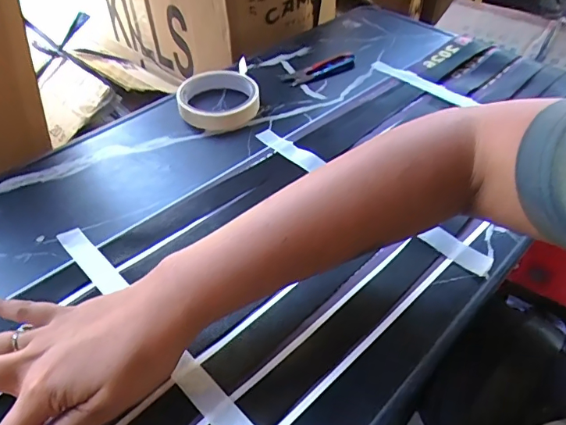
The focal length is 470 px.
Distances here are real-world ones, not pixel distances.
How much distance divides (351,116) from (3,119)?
1.377 ft

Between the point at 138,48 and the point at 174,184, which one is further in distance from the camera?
the point at 138,48

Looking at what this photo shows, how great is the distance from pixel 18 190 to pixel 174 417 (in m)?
0.27

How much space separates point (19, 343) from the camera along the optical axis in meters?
0.28

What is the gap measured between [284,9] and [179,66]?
0.709ft

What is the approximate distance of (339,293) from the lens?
0.35 m

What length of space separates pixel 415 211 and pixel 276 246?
9.8 centimetres

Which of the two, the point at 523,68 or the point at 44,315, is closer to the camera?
the point at 44,315

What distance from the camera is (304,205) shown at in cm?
29.0

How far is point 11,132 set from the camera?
58.2cm

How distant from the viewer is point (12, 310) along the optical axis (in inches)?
11.94

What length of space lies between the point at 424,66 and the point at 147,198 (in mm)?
377

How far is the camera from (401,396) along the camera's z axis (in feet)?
0.98

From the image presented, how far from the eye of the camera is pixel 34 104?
0.59 meters

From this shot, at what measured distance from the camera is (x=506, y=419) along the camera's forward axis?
1.572 ft

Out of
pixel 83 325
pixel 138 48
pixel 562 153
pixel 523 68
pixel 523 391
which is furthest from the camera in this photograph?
pixel 138 48

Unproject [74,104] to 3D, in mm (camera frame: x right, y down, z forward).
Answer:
(-315, -164, 704)

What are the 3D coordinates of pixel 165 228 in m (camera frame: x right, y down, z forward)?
(-0.101, 0.014, 0.400)

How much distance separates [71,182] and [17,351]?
0.19m

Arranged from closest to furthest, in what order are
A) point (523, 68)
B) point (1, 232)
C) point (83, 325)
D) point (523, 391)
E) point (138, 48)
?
point (83, 325) → point (1, 232) → point (523, 391) → point (523, 68) → point (138, 48)

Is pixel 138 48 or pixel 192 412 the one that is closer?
pixel 192 412

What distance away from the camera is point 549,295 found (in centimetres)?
85.5

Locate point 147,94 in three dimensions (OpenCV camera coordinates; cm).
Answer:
(-21.7, -18.9, 74.3)
